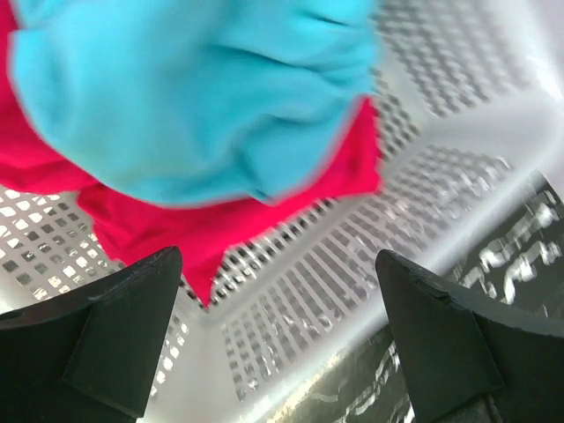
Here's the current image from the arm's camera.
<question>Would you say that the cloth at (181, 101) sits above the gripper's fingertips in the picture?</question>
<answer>Yes.</answer>
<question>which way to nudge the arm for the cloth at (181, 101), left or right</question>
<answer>The answer is left.</answer>
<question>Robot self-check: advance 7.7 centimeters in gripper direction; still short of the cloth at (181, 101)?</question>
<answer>no</answer>
